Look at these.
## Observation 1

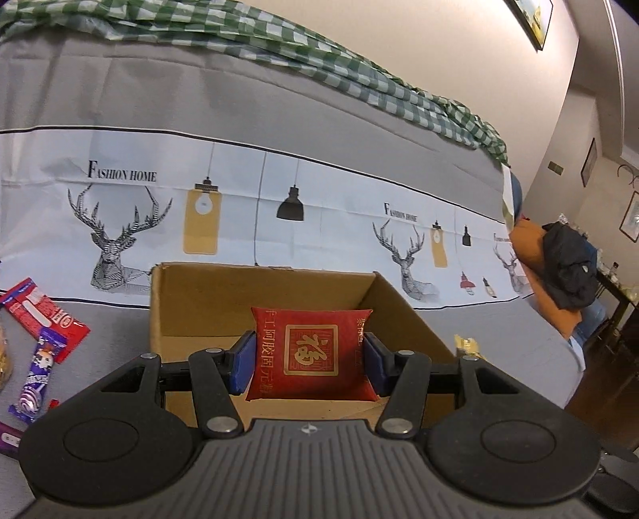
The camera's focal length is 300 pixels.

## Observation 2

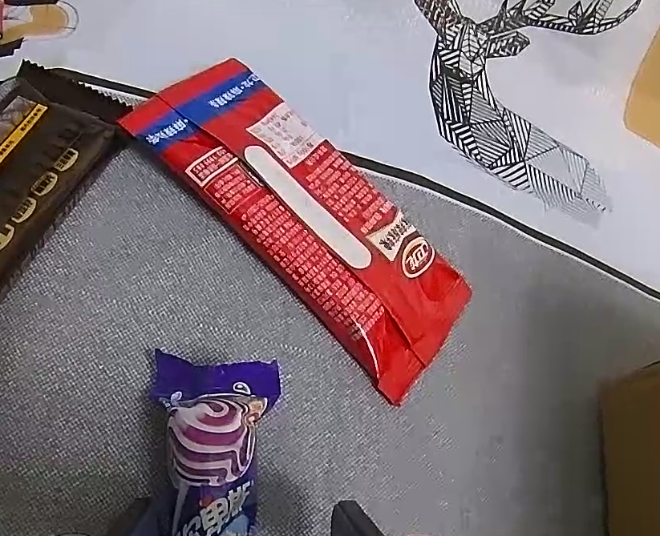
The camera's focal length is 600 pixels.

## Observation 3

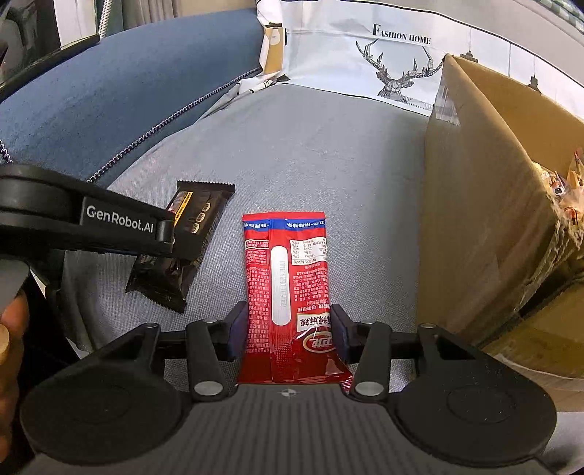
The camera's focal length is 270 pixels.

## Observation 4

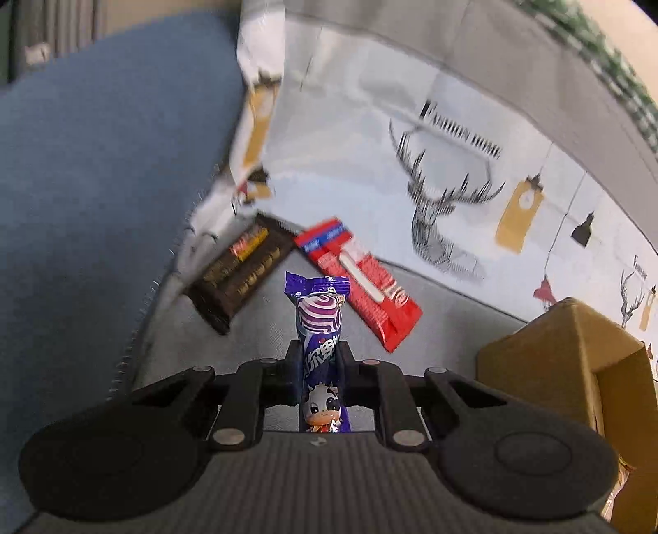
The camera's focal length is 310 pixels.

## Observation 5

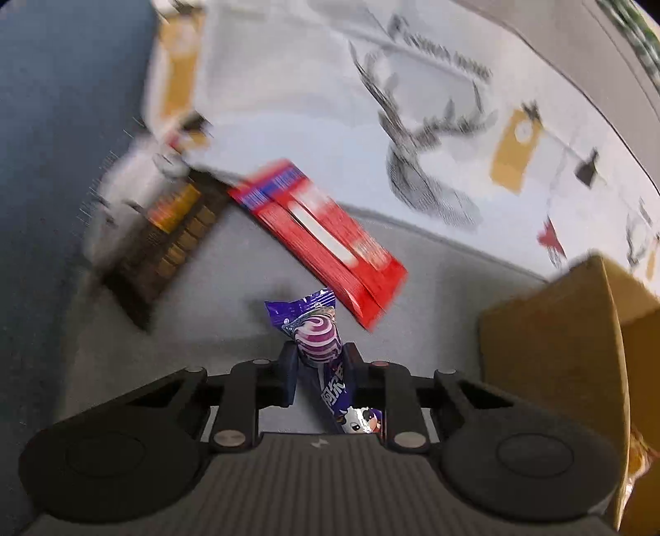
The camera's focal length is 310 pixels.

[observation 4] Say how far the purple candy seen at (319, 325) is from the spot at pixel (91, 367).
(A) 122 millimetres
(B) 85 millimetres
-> A
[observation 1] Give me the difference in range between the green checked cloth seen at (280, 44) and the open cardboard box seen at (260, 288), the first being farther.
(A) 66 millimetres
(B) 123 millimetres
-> B
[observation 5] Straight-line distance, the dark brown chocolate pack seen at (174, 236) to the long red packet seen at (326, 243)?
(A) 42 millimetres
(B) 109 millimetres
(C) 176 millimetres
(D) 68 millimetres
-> B
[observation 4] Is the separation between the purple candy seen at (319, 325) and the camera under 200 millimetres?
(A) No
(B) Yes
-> B
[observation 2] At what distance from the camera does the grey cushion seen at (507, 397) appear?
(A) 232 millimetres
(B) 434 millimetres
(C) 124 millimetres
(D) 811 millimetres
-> A
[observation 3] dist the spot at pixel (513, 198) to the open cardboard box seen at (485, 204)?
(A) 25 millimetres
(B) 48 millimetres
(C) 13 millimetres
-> A
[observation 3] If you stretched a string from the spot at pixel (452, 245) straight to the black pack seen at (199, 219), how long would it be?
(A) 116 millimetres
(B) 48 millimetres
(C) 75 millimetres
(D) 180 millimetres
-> D
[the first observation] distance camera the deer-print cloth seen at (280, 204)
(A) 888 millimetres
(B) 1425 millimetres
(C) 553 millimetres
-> C
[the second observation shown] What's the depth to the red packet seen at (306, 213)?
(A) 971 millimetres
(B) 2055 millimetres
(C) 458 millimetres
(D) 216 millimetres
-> D
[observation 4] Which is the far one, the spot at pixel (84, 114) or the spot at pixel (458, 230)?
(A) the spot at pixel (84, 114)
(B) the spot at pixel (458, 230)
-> B
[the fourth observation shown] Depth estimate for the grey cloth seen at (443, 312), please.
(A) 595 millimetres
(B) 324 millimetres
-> B
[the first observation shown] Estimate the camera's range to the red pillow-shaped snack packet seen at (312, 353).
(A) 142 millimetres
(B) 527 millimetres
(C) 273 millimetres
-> A
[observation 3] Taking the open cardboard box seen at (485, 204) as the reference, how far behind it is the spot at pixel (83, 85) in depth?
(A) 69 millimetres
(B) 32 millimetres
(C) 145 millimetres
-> A
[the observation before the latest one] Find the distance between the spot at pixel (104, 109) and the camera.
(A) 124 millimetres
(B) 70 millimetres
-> A
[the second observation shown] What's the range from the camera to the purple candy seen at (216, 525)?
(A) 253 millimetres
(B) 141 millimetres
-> B
